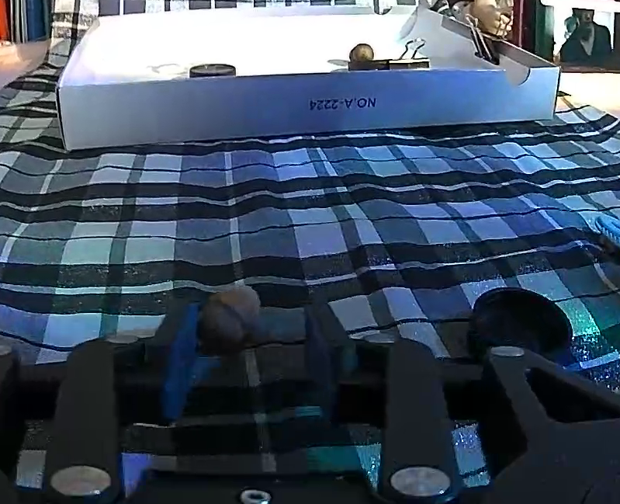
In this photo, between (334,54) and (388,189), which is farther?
(334,54)

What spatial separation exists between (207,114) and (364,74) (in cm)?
8.8

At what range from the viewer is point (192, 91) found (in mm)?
288

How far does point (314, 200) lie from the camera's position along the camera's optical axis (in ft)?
0.838

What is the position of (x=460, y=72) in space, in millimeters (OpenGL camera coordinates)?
(89, 101, -318)

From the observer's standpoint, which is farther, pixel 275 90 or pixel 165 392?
pixel 275 90

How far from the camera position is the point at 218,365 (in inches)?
6.76

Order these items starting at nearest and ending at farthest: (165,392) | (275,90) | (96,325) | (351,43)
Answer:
(165,392) → (96,325) → (275,90) → (351,43)

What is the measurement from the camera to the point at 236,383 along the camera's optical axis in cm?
16.7

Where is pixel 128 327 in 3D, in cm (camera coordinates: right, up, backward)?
(-5.8, -2.6, -18.2)

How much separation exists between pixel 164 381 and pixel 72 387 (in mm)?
18

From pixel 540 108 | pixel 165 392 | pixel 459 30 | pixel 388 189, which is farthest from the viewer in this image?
pixel 459 30

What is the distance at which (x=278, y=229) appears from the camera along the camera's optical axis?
9.22 inches

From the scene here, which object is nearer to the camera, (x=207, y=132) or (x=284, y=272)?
(x=284, y=272)

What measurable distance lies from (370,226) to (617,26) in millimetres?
462

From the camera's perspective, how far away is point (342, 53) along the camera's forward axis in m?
0.476

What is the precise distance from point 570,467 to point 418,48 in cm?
48.7

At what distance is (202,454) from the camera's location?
0.467 ft

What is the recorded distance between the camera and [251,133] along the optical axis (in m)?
0.308

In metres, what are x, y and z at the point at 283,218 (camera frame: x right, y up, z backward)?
(-0.011, 0.014, -0.242)

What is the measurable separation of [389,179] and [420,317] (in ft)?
0.326

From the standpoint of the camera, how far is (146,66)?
43.2 centimetres

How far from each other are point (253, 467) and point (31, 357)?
0.253 feet
